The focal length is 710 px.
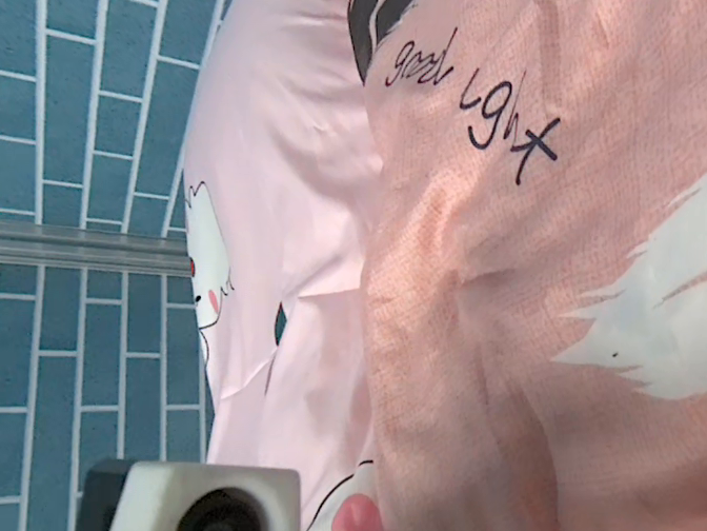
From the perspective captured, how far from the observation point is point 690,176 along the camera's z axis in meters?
0.175

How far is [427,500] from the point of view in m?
0.318

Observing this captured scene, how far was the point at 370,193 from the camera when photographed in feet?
1.476

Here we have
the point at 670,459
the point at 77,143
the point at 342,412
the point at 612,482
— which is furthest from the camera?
the point at 77,143

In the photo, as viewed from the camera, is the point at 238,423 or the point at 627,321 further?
the point at 238,423

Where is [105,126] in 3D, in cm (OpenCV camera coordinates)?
(-23.4, -13.0, 86.1)

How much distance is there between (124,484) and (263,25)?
0.431 m

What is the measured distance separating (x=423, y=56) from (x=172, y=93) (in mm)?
493

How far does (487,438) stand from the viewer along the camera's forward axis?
27.3 centimetres

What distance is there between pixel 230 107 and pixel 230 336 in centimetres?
16.4

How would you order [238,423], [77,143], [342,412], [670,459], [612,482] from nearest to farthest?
[670,459], [612,482], [342,412], [238,423], [77,143]

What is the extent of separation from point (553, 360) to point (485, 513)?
88 mm

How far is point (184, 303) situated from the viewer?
1035mm

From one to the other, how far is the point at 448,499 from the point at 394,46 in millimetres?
232

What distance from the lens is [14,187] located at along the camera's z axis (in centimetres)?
94.3

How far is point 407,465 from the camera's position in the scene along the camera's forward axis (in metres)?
0.329

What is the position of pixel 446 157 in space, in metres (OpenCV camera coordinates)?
(0.041, -0.042, 0.308)

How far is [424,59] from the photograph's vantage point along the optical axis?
14.43 inches

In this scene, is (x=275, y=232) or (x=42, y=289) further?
(x=42, y=289)

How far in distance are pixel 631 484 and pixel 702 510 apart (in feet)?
0.080

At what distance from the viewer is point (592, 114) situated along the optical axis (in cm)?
22.9

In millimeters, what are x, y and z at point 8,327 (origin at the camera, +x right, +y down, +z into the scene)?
(-362, 69, 969)

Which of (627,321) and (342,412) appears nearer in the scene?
(627,321)
